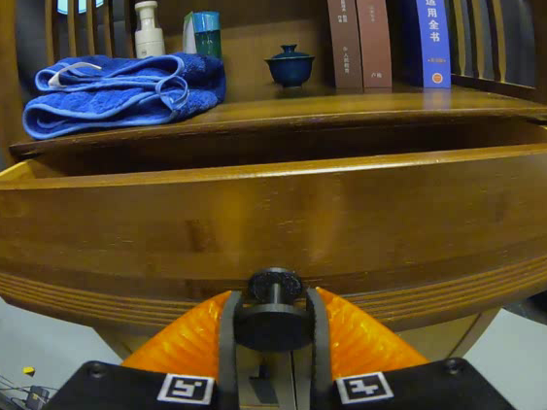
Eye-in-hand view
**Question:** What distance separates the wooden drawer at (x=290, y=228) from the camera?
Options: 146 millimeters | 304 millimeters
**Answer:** 146 millimeters

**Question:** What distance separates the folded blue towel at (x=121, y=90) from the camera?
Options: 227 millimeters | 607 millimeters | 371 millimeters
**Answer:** 227 millimeters

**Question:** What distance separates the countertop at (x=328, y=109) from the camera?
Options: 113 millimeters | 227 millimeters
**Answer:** 227 millimeters

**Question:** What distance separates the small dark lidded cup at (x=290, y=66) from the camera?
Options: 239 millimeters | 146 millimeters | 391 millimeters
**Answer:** 391 millimeters

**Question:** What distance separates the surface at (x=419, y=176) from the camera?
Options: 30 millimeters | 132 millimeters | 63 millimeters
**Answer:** 132 millimeters

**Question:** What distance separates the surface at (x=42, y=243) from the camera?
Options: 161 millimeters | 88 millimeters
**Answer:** 161 millimeters

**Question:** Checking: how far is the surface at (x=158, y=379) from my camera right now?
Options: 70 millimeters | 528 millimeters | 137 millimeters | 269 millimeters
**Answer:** 70 millimeters

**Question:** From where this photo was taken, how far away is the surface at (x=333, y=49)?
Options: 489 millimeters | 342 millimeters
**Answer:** 342 millimeters

